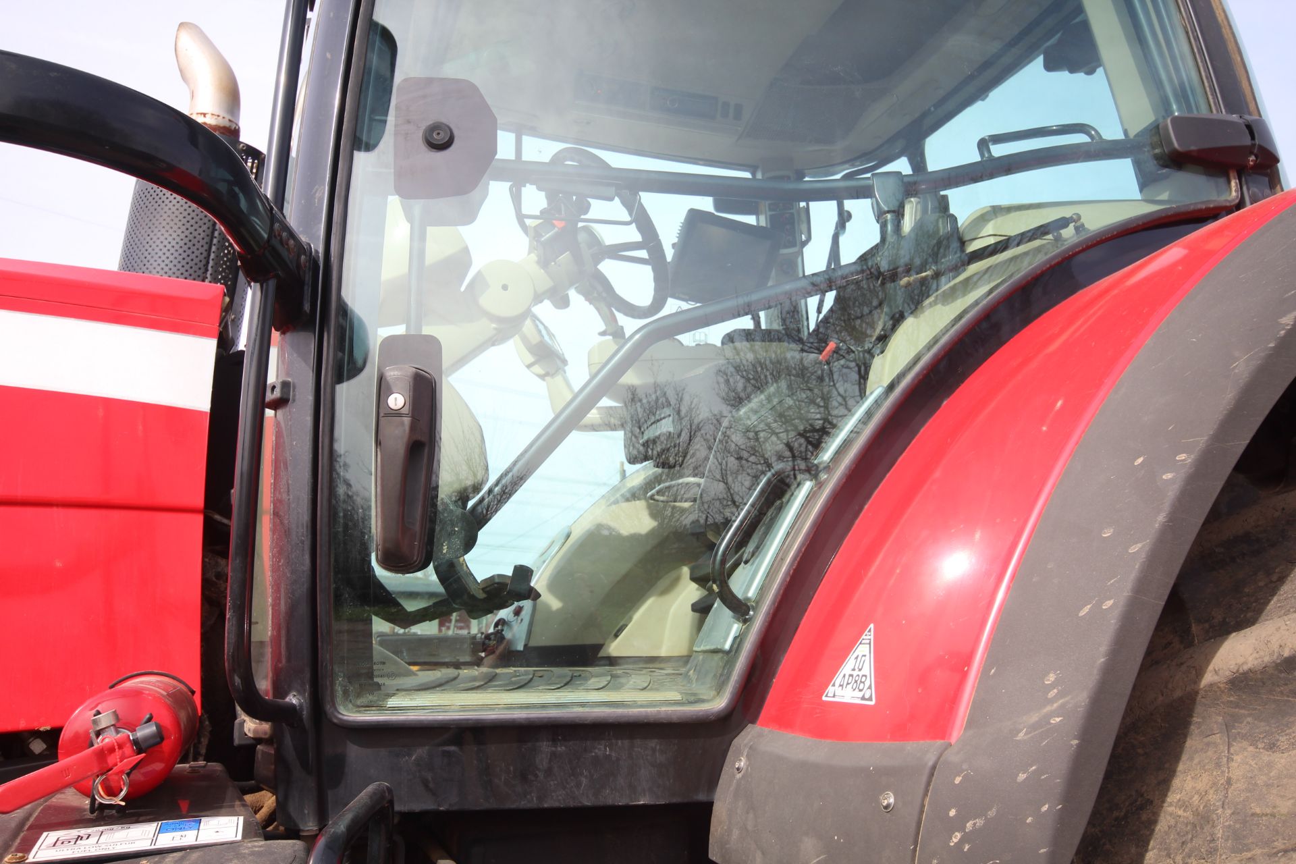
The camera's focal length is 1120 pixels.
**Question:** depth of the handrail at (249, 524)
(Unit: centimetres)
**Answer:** 151 centimeters

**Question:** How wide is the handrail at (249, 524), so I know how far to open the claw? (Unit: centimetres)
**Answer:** 3 centimeters

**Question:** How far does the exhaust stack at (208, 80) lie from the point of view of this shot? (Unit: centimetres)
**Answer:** 210 centimeters

